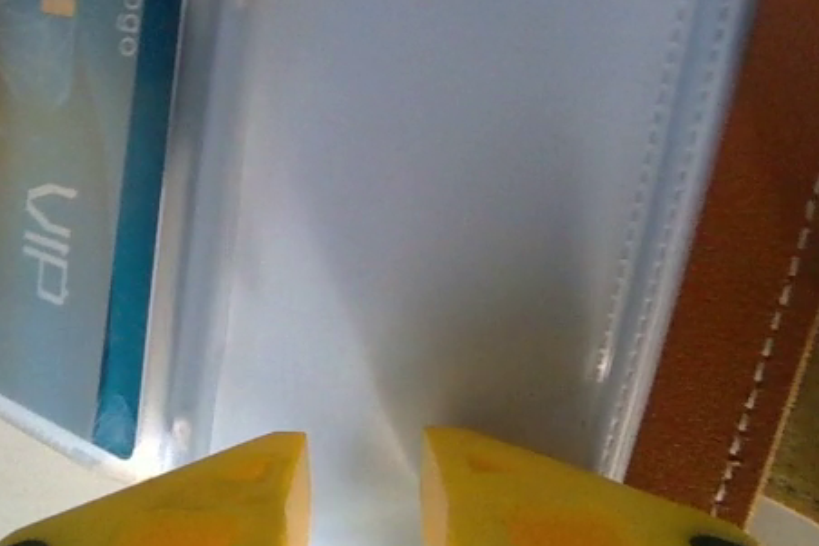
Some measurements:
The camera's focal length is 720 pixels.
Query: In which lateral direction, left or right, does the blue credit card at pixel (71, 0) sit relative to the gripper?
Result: Left
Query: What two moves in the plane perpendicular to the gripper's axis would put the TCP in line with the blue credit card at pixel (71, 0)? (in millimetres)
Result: Left: 47 mm, up: 50 mm
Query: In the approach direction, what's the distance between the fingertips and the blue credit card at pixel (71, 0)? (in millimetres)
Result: Approximately 49 mm
